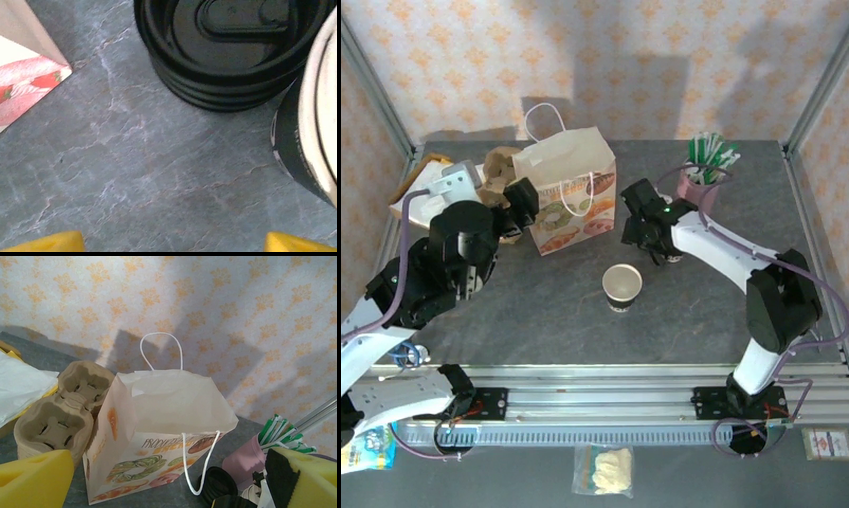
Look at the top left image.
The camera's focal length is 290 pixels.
Measured along the approach axis, the fingertips are short of the black lids at (237,29) by 8.0 cm.
To grasp the black lids at (237,29), the jaws have to slide right.
